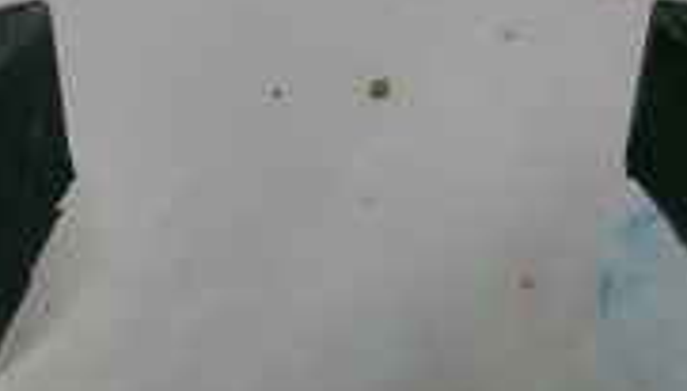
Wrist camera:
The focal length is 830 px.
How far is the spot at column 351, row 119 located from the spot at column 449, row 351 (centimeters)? ~6.6cm
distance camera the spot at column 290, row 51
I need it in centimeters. ~22.9cm
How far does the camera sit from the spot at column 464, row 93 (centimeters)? ~20.9cm
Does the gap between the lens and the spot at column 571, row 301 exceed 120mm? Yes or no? Yes
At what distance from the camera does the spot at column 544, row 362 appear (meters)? ~0.168m
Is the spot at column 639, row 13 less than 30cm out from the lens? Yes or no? Yes
